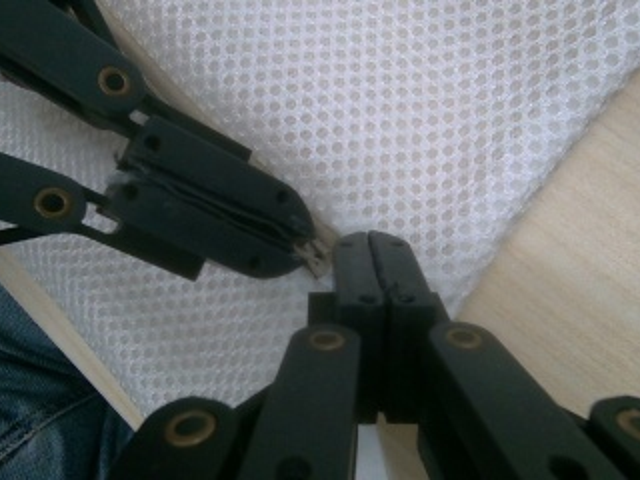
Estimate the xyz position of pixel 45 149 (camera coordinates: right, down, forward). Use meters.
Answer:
(-0.083, -0.028, 0.132)

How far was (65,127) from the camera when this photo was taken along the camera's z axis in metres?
0.128

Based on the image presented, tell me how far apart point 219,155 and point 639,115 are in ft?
0.307

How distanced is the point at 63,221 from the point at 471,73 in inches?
3.64

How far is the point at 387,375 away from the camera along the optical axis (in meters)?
0.066

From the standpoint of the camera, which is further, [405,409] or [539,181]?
[539,181]

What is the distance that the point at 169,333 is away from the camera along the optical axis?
0.115 meters

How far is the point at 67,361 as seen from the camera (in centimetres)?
23.2

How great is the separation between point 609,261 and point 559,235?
12 millimetres

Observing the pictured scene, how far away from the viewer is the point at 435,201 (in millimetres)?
103

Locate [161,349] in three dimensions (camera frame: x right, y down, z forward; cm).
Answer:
(-4.2, 2.9, 11.5)

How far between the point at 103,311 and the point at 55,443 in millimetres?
129

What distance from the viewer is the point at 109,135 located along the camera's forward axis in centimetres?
12.3

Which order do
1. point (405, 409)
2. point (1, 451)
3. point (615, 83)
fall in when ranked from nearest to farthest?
point (405, 409) < point (615, 83) < point (1, 451)

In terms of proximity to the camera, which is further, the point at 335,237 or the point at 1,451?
the point at 1,451

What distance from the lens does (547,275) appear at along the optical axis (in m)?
0.101

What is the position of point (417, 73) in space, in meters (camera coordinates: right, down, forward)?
(0.024, -0.041, 0.107)

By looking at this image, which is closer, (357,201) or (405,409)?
(405,409)

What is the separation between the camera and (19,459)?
196mm

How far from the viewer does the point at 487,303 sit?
0.104 metres

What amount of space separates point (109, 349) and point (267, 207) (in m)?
0.067

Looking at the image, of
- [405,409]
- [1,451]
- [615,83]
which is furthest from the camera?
[1,451]

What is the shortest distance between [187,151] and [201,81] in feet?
0.146
